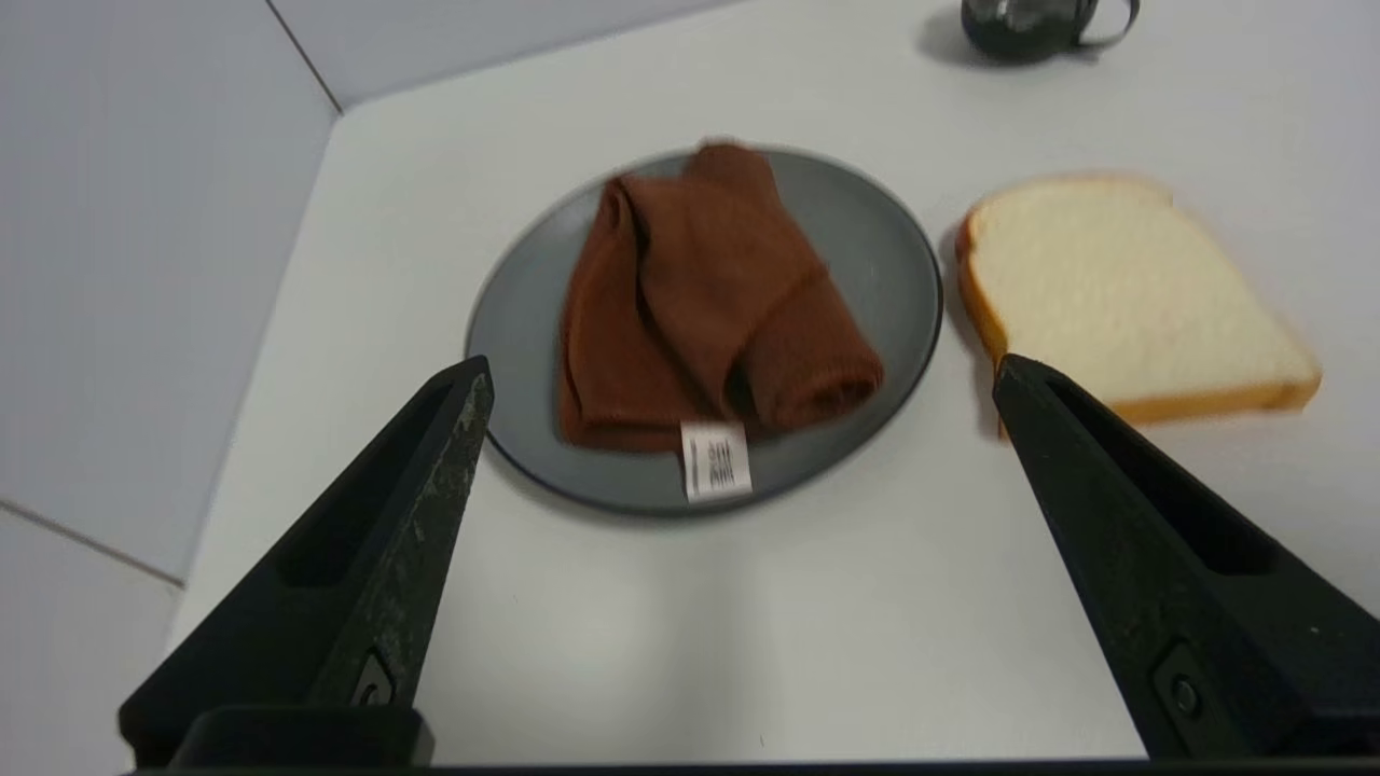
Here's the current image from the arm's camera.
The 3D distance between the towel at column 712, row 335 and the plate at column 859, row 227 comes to 112 millimetres.
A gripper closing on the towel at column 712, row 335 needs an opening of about 118 millimetres.
